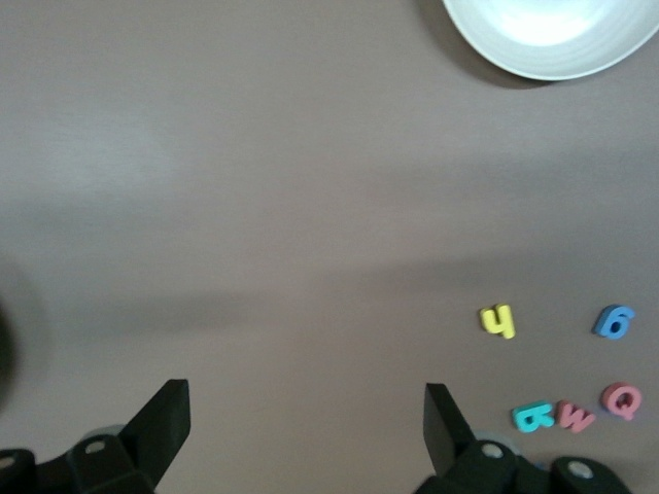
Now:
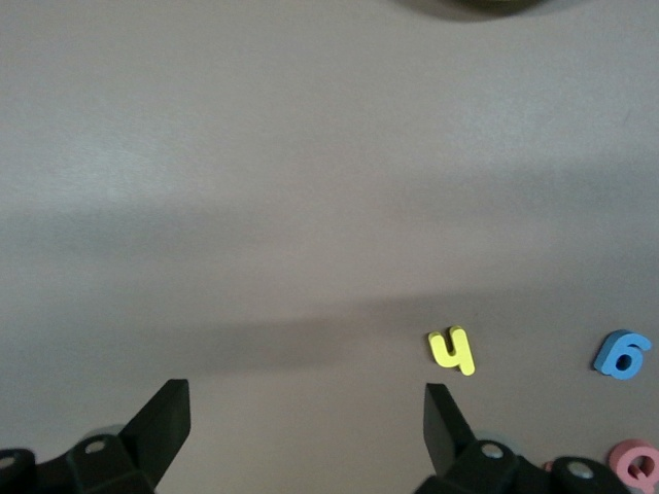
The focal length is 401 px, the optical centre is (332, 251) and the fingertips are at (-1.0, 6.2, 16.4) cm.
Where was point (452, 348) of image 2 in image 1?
[498, 319]
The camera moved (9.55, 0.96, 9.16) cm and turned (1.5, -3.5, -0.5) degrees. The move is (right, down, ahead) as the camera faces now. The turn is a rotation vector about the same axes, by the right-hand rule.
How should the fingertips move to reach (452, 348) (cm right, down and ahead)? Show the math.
Same point in image 1: (498, 319)
Lens distortion: small
Without the rotation = (498, 319) rotated by (-1.5, 3.5, 0.5) degrees = (528, 334)
Parallax in x = 528 - 452 = 76 px
Pixels from centre = 528 - 332 = 196 px
Depth = (focal length * move right - pixels from centre * move ahead) / parallax = (401 * 9.55 - 196 * 9.16) / 76 = (3829.55 - 1795.36) / 76 = 2034.19 / 76 = 26.8 cm
Right of the camera = (x - centre x) * depth / focal length = (452 - 332) * 26.8 / 401 = 8.0 cm
Down from the camera = (y - centre y) * depth / focal length = (348 - 251) * 26.8 / 401 = 6.5 cm
Offset = (right, down, depth) - fingertips = (8.0, 6.5, 26.8) - (-1.0, 6.2, 16.4) = (9.0, 0.3, 10.4) cm
Would the fingertips close on that exact spot? no
